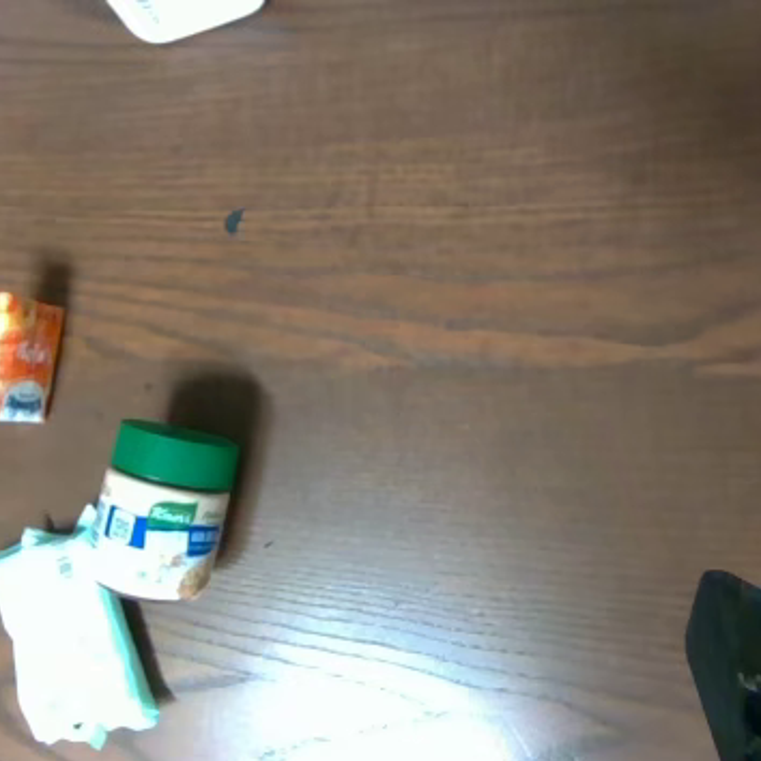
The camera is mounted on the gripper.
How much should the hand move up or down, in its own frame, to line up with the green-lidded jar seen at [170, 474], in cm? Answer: Down: 11.5 centimeters.
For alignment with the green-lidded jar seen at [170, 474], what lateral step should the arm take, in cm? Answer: Left: 7.8 centimeters.
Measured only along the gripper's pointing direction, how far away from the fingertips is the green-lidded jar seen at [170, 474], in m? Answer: 0.226 meters.
